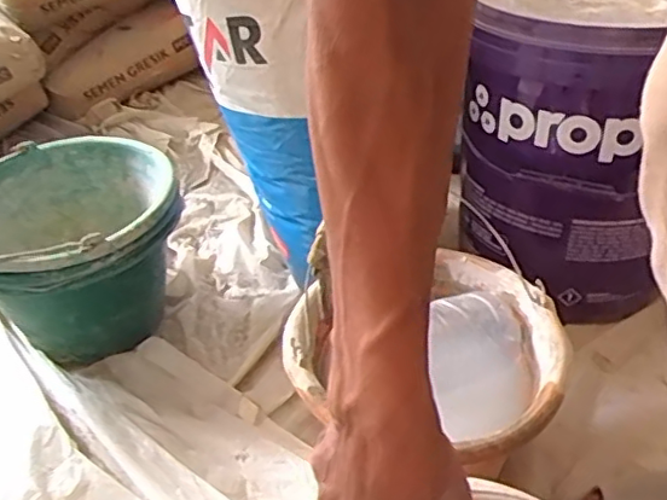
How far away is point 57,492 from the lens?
2.173 feet

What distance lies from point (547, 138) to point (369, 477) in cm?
48.4

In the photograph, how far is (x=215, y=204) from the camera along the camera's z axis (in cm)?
109.4

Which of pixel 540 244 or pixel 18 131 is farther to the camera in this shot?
pixel 18 131

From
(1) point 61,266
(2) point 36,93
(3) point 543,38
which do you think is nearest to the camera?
(3) point 543,38

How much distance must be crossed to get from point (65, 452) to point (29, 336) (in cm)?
17.5

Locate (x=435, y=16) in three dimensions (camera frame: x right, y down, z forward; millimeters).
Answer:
(43, -98, 285)

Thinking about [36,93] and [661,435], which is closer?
[661,435]

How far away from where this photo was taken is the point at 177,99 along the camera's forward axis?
1.465 metres

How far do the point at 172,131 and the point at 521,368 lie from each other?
893 mm

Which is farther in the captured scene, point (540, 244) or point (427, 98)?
point (540, 244)

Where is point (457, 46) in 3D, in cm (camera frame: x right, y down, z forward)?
(5.4, -8.8, 29.5)

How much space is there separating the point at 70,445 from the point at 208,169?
60.8 centimetres

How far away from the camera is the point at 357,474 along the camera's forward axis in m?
0.329

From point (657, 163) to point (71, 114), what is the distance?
4.092 ft

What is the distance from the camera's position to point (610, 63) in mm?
670

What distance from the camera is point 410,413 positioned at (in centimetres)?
31.0

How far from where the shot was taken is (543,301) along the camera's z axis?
62.4cm

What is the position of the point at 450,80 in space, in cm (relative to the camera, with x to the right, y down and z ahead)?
(5.0, -7.3, 29.4)

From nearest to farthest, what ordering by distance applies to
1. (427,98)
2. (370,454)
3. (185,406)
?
(427,98), (370,454), (185,406)

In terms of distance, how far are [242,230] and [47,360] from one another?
13.38 inches

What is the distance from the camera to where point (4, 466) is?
2.230 feet

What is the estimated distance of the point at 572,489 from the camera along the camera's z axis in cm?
65.0
